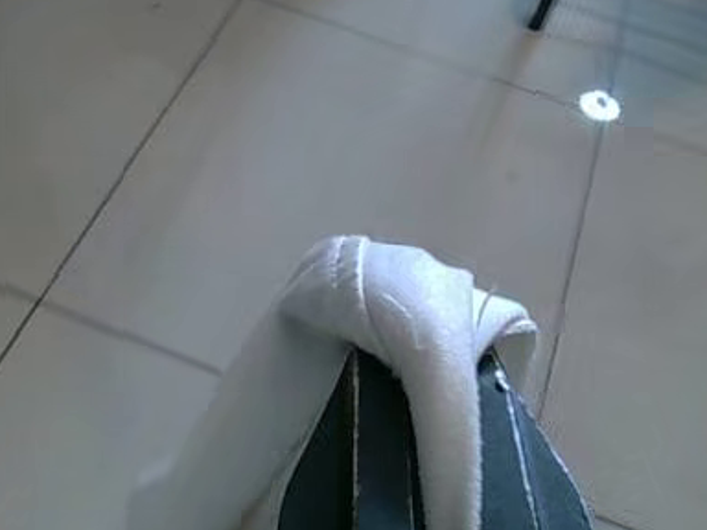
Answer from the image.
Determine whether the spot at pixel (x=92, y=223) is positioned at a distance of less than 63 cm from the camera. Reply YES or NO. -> NO.
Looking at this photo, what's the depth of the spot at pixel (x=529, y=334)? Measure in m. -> 0.089 m.
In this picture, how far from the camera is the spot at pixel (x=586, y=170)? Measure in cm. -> 97.4 cm.
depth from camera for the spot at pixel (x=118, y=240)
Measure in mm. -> 845 mm.
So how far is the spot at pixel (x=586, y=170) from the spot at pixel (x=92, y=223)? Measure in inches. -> 24.4 in.
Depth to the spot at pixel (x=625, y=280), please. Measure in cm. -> 90.5 cm.
